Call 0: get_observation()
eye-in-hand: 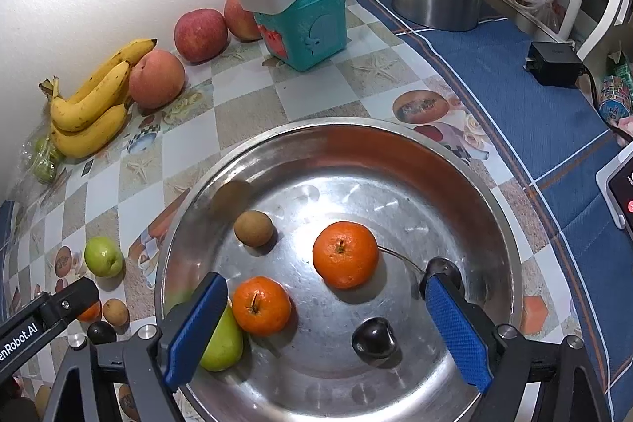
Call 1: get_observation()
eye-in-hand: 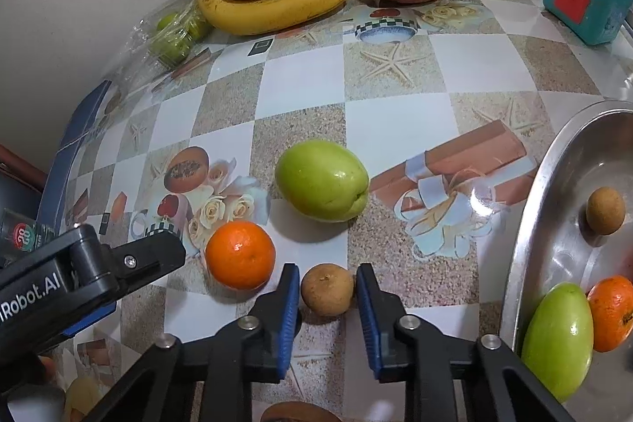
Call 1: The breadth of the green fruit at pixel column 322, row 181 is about 5 centimeters.
